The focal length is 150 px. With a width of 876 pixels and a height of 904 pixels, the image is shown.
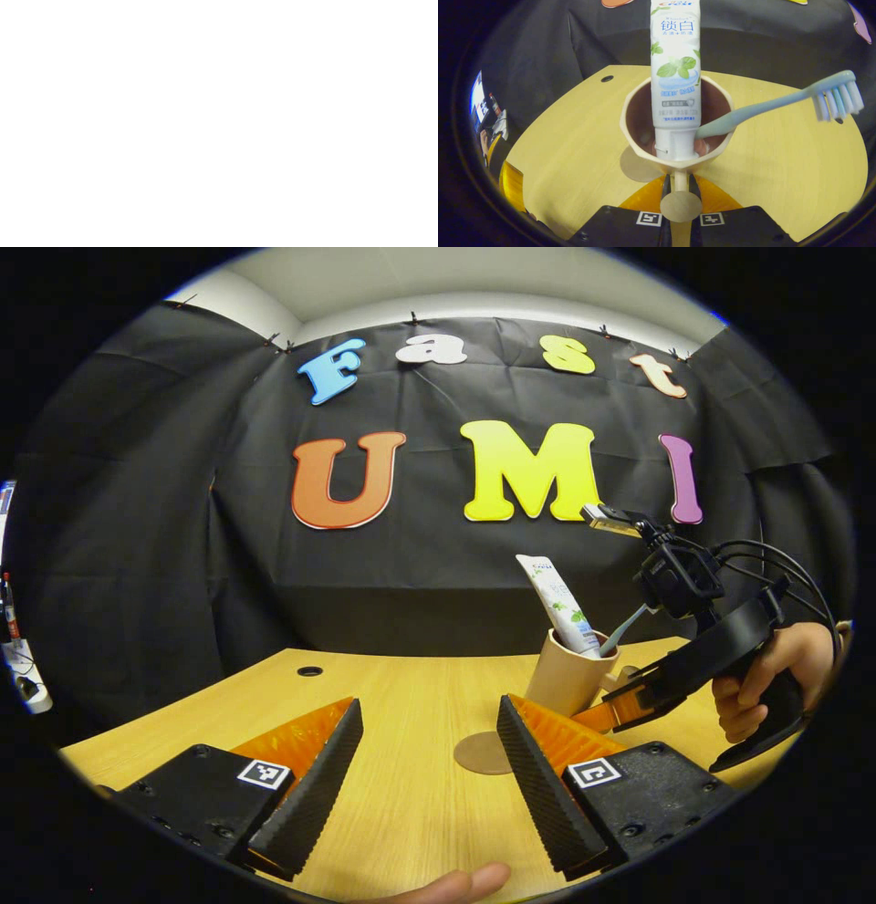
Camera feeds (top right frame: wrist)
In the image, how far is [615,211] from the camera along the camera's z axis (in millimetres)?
73

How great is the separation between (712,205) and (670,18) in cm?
14.9

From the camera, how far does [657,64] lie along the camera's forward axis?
88 millimetres

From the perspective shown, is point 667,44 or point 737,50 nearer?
point 667,44

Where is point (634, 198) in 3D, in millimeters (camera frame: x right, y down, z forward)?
(-20, 65, 95)

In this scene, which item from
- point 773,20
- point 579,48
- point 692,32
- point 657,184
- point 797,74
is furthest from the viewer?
point 579,48

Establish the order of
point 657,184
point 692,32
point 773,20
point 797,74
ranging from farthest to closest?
point 797,74 → point 773,20 → point 657,184 → point 692,32

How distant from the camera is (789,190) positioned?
11.3 centimetres

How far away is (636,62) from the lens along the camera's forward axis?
0.513 metres

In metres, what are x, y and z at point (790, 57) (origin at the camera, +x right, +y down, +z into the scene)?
(0.376, -0.212, 0.226)

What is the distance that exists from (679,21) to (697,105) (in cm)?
6.9

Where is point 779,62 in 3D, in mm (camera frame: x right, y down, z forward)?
(353, -201, 263)

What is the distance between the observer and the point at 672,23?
0.074m

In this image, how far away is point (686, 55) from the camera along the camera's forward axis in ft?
0.270

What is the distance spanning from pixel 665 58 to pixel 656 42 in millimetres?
16

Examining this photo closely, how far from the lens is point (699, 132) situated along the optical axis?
0.301ft

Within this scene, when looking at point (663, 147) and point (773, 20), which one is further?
point (773, 20)

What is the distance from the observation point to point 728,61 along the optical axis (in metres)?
0.358

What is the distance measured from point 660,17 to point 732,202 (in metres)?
0.157

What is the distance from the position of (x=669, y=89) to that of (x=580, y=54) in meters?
0.794

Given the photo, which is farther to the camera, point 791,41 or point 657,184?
point 791,41

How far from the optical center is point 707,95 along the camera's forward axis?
4.33 inches

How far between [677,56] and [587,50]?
2.320 feet
